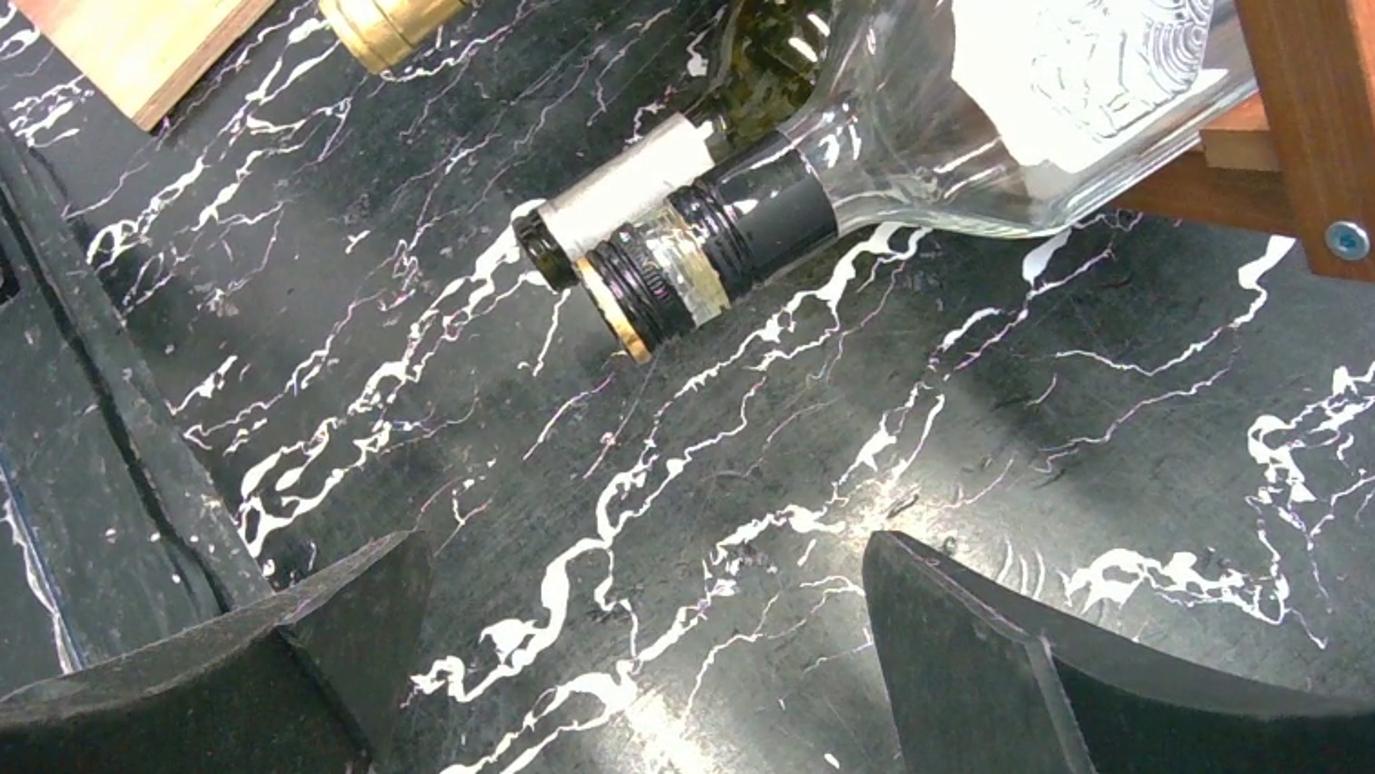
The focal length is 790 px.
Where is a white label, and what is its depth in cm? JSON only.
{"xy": [1074, 68], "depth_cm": 14.9}
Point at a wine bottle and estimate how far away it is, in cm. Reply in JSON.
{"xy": [593, 200], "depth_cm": 26.0}
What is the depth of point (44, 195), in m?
0.486
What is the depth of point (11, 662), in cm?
38.7
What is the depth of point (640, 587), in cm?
31.4
